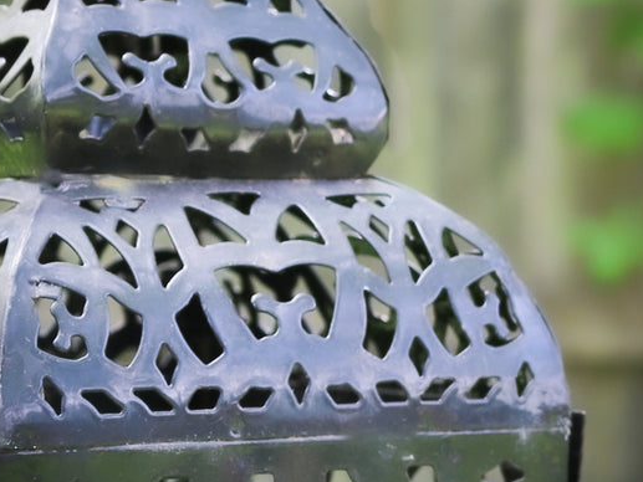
In reality, the leaf-shaped cutout at pixel (199,332) is 9 millimetres wide.
